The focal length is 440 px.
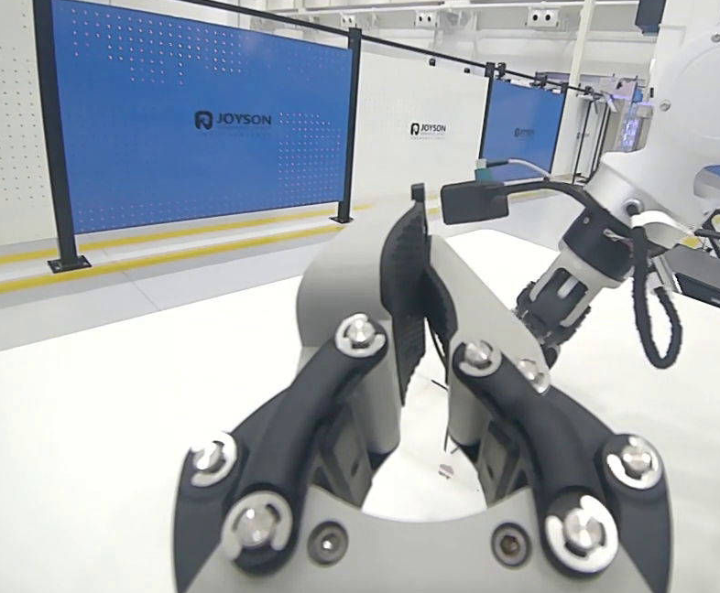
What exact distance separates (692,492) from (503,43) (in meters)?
7.158

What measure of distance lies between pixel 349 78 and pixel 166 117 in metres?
1.001

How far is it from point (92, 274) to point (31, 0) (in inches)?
41.83

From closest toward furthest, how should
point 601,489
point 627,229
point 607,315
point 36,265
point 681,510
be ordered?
point 601,489 → point 627,229 → point 681,510 → point 607,315 → point 36,265

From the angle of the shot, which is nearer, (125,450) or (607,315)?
(125,450)

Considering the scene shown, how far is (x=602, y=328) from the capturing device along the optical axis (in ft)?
1.854

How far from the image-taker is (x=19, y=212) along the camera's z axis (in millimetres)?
1796

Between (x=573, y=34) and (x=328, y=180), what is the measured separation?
16.824ft

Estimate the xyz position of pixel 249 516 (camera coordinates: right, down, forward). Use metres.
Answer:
(-0.016, 0.033, 0.071)

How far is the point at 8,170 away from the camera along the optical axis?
67.64 inches

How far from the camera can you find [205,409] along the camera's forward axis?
0.412 metres

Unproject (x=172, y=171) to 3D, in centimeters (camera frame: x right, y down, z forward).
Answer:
(-85.5, -57.0, 204.0)

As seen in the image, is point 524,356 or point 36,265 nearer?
point 524,356

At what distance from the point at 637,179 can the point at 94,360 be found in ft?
1.677

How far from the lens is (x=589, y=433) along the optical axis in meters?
0.078

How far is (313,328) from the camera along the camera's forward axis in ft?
0.374

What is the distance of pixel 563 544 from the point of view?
6.2cm

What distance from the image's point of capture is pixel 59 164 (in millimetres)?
1759

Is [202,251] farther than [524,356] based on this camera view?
Yes

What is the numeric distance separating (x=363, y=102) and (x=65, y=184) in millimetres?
1565

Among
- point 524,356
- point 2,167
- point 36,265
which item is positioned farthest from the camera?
point 36,265

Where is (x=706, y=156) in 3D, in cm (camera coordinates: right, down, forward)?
(22.5, -8.9, 24.6)

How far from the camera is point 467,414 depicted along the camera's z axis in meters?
0.095
